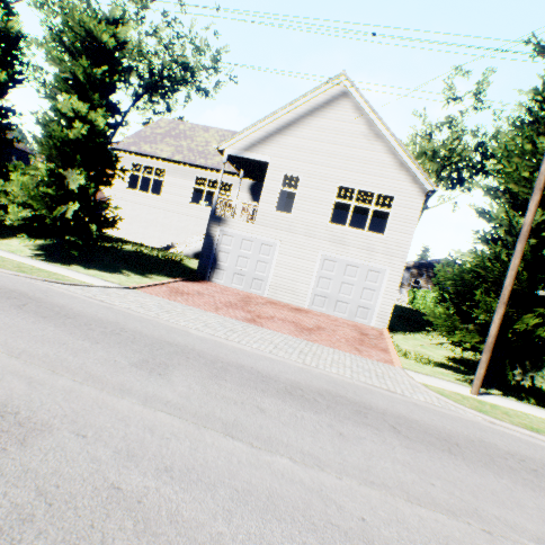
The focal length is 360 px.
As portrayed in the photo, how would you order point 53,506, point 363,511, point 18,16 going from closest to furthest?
point 53,506
point 363,511
point 18,16

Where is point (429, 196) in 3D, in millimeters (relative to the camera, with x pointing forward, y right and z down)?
(17693, 7515, -3585)

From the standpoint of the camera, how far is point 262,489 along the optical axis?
3515 millimetres

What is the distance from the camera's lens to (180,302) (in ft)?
44.0

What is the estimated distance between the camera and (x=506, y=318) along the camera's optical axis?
423 inches

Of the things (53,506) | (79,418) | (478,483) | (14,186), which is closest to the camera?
(53,506)

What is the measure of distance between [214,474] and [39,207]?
13.9 metres

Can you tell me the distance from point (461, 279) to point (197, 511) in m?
11.7

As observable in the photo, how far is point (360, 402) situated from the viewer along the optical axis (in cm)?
701

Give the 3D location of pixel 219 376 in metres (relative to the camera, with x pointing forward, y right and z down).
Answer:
(6.45, -0.98, 1.92)

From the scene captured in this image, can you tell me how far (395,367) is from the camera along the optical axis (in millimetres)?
11453

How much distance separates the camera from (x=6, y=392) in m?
4.10

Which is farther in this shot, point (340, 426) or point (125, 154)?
point (125, 154)

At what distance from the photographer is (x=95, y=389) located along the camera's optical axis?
4.76 metres

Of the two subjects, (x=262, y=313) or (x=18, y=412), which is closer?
(x=18, y=412)

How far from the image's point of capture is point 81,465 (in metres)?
3.19

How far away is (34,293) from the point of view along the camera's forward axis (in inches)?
358

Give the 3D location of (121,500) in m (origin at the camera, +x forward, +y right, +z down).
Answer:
(2.88, -1.27, 1.92)

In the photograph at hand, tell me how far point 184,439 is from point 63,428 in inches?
50.4

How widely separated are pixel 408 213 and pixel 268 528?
1648 centimetres

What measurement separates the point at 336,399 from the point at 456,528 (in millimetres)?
3244

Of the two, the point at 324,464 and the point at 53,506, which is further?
the point at 324,464

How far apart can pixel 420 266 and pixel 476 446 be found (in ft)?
133
